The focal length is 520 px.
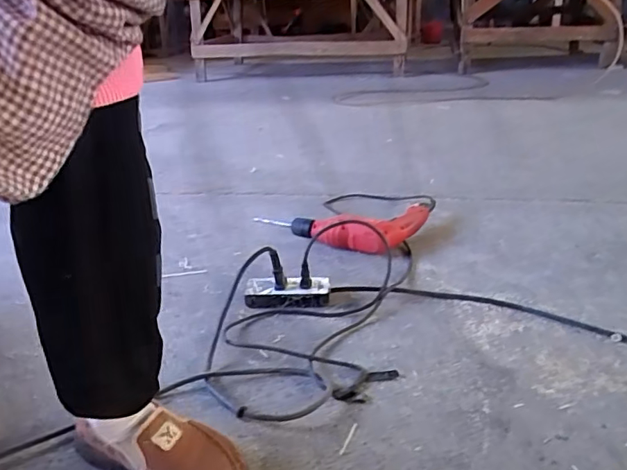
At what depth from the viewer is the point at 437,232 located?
106.0 cm

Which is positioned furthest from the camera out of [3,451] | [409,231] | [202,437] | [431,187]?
[431,187]

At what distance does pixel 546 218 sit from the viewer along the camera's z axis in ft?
3.611

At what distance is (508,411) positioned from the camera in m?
0.633

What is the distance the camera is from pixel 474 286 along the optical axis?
87.9cm

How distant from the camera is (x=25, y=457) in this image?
2.017 ft

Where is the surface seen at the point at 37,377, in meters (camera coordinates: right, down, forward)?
(-0.396, 0.204, 0.749)

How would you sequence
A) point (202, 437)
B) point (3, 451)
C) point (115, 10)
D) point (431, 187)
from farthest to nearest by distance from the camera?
point (431, 187)
point (3, 451)
point (202, 437)
point (115, 10)

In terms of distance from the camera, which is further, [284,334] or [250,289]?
[250,289]

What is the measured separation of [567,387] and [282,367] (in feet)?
1.223

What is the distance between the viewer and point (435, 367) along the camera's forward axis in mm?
704

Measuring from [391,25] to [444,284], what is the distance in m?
2.019

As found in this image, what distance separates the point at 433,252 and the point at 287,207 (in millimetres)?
394

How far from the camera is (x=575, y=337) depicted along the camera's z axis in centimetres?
76.8

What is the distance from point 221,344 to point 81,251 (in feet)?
0.980

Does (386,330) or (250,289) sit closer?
(386,330)

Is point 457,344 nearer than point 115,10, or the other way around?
point 115,10

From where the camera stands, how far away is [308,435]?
623 millimetres

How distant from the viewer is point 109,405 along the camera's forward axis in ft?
1.681

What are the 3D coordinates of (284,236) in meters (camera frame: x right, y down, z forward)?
(-0.063, 0.004, 1.116)

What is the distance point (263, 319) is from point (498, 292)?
38.4cm

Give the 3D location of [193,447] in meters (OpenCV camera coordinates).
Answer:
(-0.126, 0.223, 0.550)

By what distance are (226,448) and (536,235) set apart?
75.5cm
